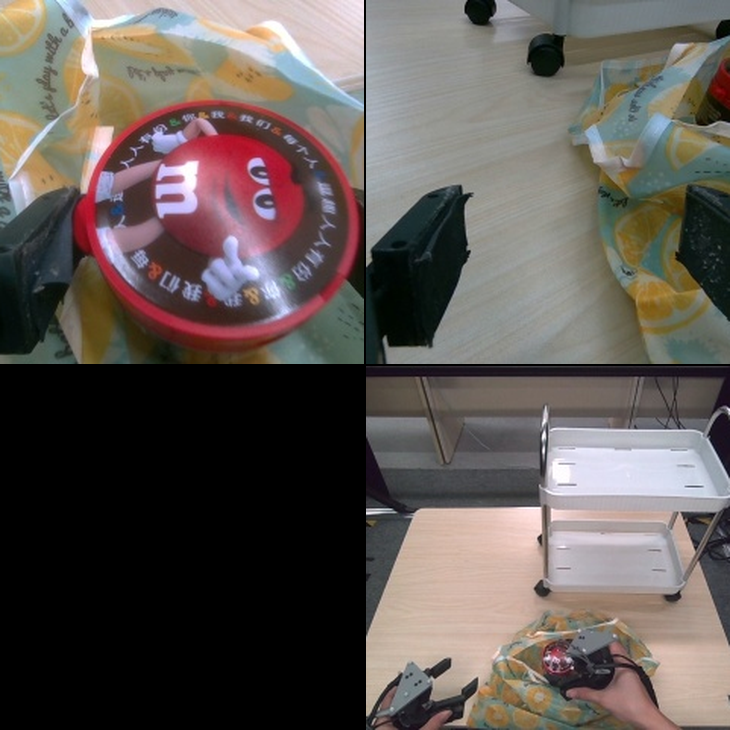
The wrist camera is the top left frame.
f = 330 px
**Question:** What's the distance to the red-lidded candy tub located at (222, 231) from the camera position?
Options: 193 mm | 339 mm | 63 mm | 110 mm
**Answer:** 63 mm

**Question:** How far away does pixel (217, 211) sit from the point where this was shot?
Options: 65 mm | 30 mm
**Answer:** 65 mm

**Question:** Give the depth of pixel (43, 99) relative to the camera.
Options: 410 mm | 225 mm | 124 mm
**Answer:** 124 mm

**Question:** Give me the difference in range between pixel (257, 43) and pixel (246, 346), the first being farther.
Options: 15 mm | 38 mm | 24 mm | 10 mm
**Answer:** 38 mm

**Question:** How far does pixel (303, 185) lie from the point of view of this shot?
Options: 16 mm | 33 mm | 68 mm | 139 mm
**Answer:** 68 mm

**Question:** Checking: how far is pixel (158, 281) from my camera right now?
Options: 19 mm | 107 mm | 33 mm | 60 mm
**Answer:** 60 mm

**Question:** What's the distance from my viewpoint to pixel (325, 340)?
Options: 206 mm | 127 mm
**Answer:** 127 mm

